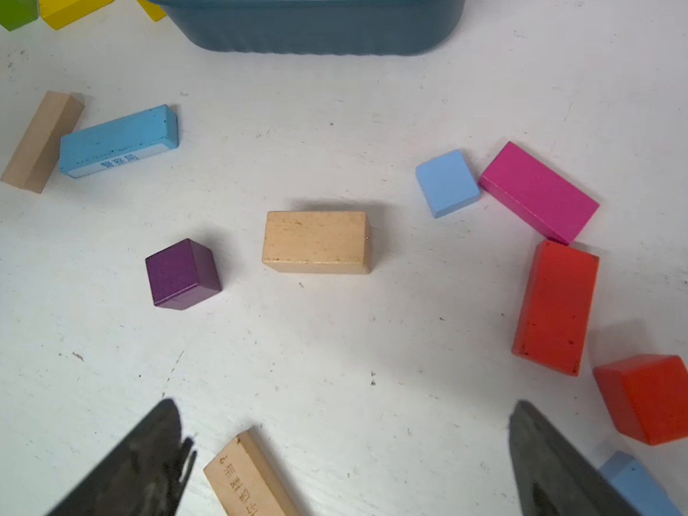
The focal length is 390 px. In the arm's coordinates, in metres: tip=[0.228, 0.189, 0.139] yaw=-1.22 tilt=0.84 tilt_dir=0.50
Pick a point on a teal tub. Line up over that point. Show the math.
Teal tub: pixel (306, 26)
Spot straight below the gripper: (385, 389)
Offset right in the image ≈ -0.045 m
Offset up in the image ≈ 0.209 m
Image right, in the arm's axes = (cos(yaw), sin(yaw)) = (cos(-1.22), sin(-1.22)) = (0.344, -0.939)
Image up, in the arm's axes = (-sin(yaw), cos(yaw)) = (0.939, 0.344)
Move = offset right × image right + offset up × image up = -0.045 × (0.344, -0.939) + 0.209 × (0.939, 0.344) = (0.181, 0.114) m
Target = tip + move = (0.228, 0.189) + (0.181, 0.114) = (0.409, 0.303) m
Distance to move = √(0.181² + 0.114²) = 0.214 m
Lined up already (within 0.02 m)? 0.214 ≥ 0.02, so no
